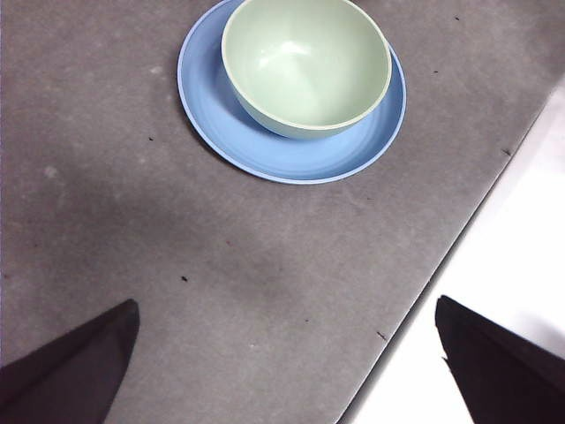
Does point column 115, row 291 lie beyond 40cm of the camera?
No
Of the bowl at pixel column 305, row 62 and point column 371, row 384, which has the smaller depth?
Point column 371, row 384
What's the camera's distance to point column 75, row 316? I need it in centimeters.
28.6cm
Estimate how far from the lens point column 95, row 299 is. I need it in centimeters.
29.2cm
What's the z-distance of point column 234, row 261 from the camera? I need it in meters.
0.314m
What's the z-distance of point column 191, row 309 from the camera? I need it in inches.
11.7in
